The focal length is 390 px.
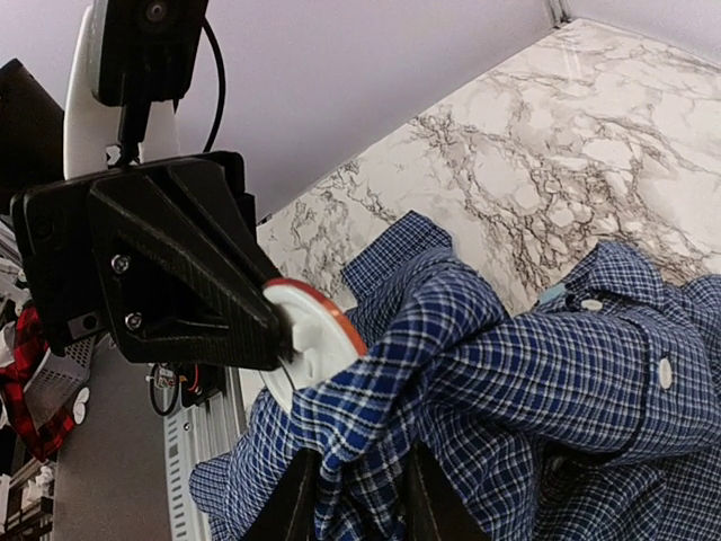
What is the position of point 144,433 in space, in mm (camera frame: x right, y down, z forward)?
(-276, 221, 438)

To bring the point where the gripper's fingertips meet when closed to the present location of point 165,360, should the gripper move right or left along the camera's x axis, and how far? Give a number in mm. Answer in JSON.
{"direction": "left", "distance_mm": 62}

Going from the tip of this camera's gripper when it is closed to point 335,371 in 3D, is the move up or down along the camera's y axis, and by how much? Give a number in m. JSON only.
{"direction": "up", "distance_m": 0.030}

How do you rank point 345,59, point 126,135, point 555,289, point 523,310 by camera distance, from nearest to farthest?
point 126,135, point 555,289, point 523,310, point 345,59

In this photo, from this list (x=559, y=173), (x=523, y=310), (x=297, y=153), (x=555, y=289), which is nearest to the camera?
(x=555, y=289)

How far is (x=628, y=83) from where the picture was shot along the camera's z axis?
34.9 centimetres

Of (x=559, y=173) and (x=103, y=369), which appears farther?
(x=103, y=369)

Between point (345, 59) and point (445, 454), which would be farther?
point (345, 59)

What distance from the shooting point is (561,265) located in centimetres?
28.8

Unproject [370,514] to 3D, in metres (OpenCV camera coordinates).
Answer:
(0.004, 0.057, 0.078)

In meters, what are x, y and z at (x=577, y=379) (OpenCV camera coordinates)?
(0.071, 0.035, 0.105)

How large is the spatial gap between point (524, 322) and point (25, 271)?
0.530 ft

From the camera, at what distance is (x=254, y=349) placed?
0.089 metres

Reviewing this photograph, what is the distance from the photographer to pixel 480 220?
0.360 m

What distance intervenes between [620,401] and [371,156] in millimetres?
464

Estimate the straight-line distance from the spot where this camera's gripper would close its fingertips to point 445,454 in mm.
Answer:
26

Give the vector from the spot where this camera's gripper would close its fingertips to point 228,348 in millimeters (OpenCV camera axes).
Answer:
(-33, -31, 1)

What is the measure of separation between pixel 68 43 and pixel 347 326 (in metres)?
0.575

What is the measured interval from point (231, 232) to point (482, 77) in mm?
532

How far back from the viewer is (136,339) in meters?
0.116

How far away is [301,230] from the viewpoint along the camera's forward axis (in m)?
0.505

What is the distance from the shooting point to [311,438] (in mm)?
79

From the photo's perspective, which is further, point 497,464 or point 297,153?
point 297,153

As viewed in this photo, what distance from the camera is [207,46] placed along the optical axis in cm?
44.4

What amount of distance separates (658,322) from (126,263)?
212 millimetres

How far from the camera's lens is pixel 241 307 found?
0.086 meters

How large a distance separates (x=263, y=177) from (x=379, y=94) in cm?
22.7
